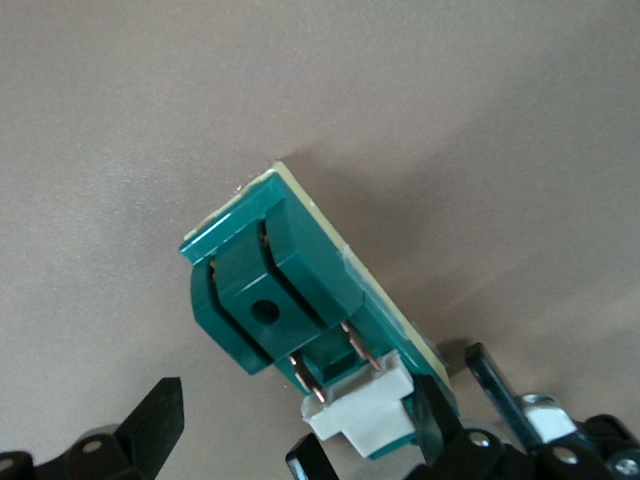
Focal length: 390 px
- greater camera distance (point <105, 108>, the switch at <270, 279>): Point <105, 108>
- point <185, 162> depth estimate: 144 millimeters
- depth at point <223, 367>: 178 millimeters
- point <148, 41> camera range: 130 millimeters
- viewer distance to point <559, 371>: 175 millimeters
- point <589, 147> camera distance: 138 millimeters
- point <539, 363> distance from lens: 173 millimeters
